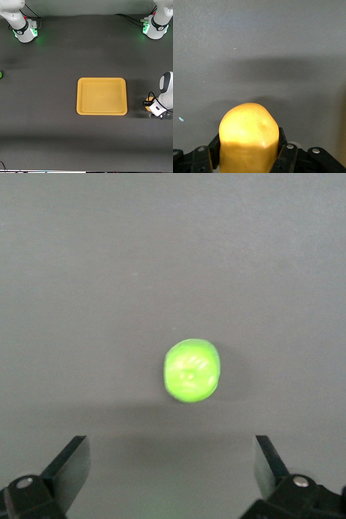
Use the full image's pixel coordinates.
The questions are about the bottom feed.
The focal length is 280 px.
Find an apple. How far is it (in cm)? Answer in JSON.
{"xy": [192, 370], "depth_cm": 30.0}
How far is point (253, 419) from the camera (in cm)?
37.5
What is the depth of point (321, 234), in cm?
33.6
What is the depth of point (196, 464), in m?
0.391
